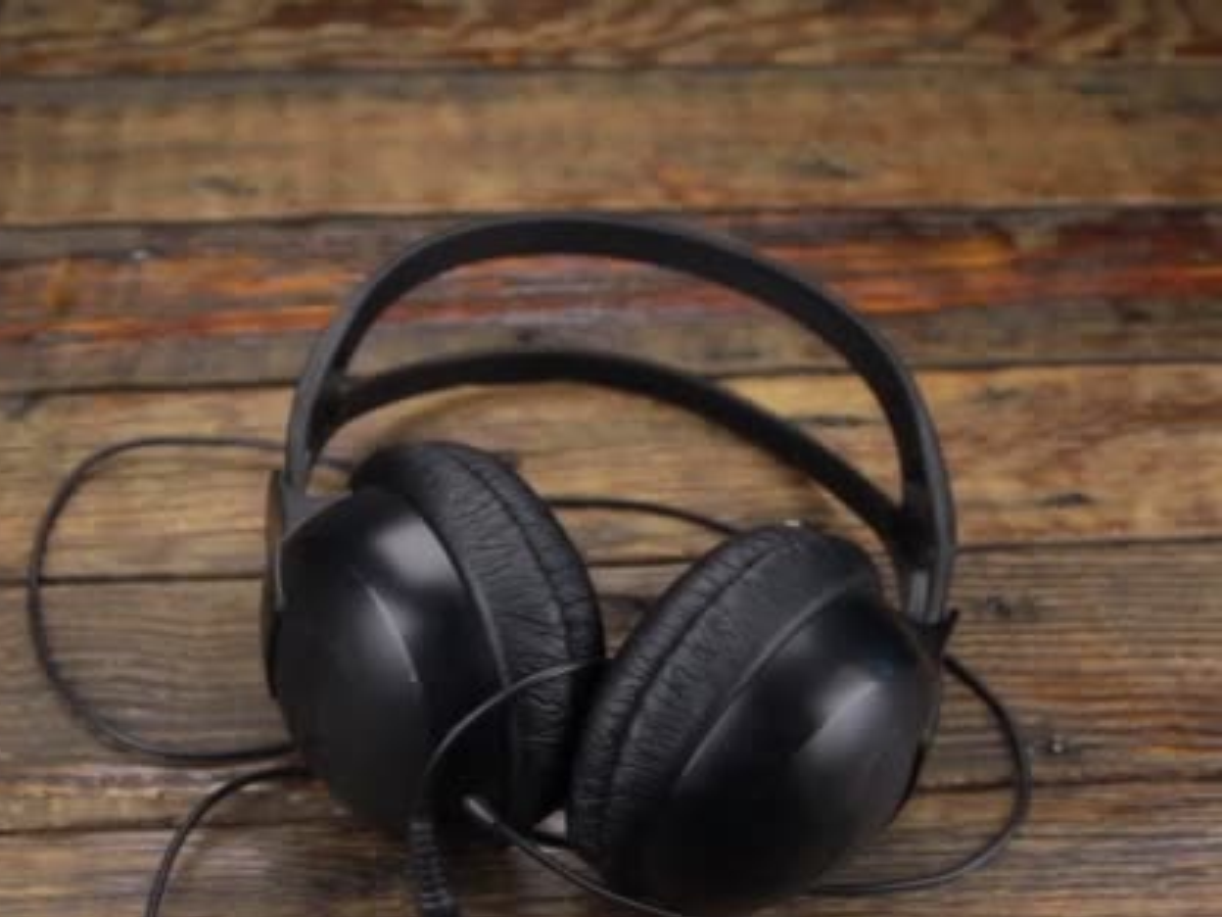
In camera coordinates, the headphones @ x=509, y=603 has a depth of 66.2 centimeters.
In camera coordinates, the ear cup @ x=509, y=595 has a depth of 66.2 centimeters.
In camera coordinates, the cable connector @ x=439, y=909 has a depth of 66.5 centimeters.
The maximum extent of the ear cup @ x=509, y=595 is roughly 8.7 centimeters.
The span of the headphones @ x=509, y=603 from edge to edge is 16.3 centimeters.
